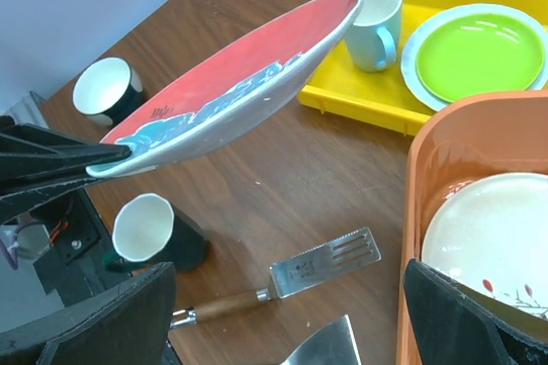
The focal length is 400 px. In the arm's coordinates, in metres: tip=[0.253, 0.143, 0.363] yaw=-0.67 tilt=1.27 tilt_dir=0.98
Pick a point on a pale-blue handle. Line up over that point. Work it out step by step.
Pale-blue handle: at (384, 35)
Spot straight below the gripper: (367, 346)
Gap right in the image ≈ 0.056 m
Gap up in the image ≈ 0.357 m
Image right, in the arm's axes = (cos(yaw), sin(yaw)) = (cos(-0.67), sin(-0.67)) = (0.784, -0.621)
Image up, in the arm's axes = (-sin(yaw), cos(yaw)) = (0.621, 0.784)
Move = gap right * image right + gap up * image up = 0.056 * (0.784, -0.621) + 0.357 * (0.621, 0.784) = (0.266, 0.245) m
Goal = tip + move = (0.253, 0.143) + (0.266, 0.245) = (0.519, 0.388) m
Distance to move = sqrt(0.266^2 + 0.245^2) = 0.362 m
Lined up before the move (within 0.02 m)? 0.362 >= 0.02, so no
